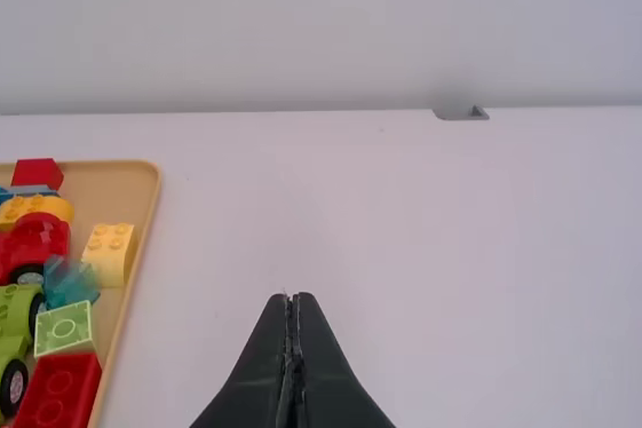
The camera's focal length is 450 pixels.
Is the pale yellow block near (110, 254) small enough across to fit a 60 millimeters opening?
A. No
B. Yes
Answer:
B
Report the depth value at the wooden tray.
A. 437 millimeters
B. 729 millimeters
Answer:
A
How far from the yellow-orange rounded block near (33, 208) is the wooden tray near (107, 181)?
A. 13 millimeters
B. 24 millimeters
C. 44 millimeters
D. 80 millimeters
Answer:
D
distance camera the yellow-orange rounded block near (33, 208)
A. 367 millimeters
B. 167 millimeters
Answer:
A
